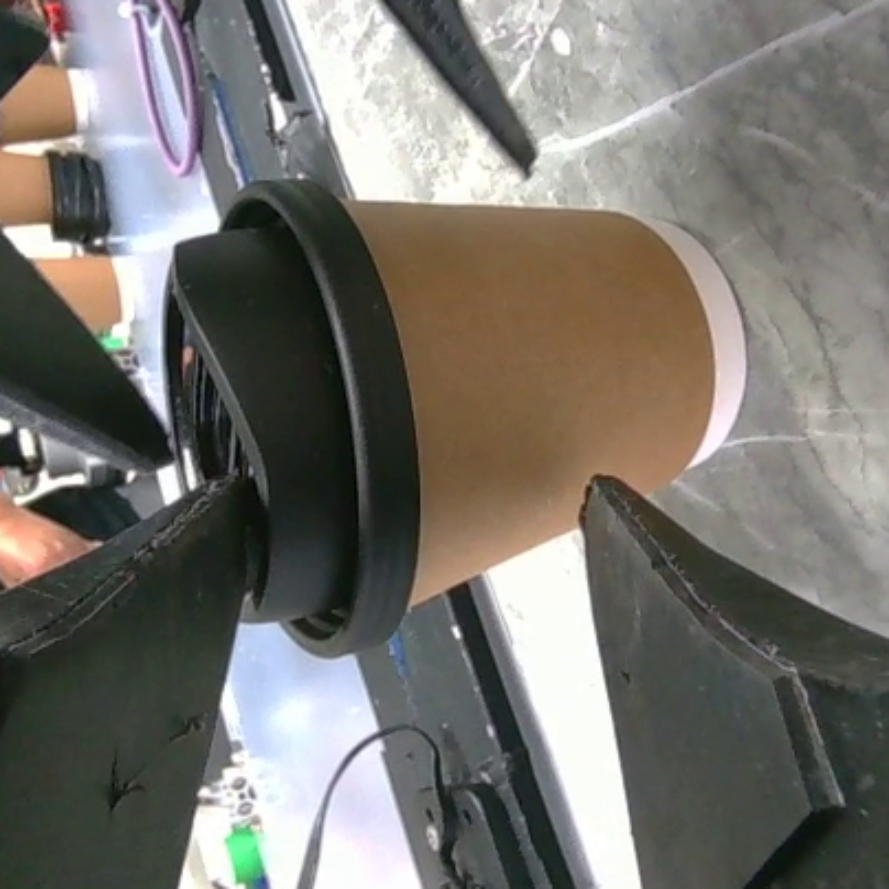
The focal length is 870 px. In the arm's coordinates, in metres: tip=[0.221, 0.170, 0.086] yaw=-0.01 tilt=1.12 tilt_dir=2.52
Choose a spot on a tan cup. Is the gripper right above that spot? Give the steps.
Tan cup: pixel (573, 348)
Spot straight below the gripper: (667, 432)
Gap right in the picture ≈ 0.005 m (as if seen from straight overhead; perspective puts the point's pixel left of the landing spot)
Gap up in the picture ≈ 0.023 m
Picture right, in the arm's axes = (cos(yaw), sin(yaw)) = (cos(-0.01), sin(-0.01)) = (1.000, -0.010)
Picture up, in the arm's axes = (-sin(yaw), cos(yaw)) = (0.010, 1.000)
Move = gap right × picture right + gap up × picture up = 0.005 × (1.000, -0.010) + 0.023 × (0.010, 1.000) = (0.005, 0.023) m
Target = tip + move = (0.221, 0.170) + (0.005, 0.023) = (0.226, 0.193) m
Distance to move = √(0.005² + 0.023²) = 0.024 m
Lined up (within 0.02 m)? 0.024 ≥ 0.02, so no
